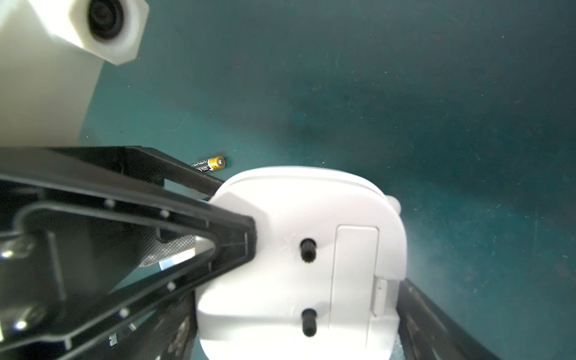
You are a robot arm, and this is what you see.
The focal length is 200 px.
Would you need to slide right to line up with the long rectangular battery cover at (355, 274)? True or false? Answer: true
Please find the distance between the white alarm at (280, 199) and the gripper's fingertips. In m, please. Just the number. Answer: 0.046
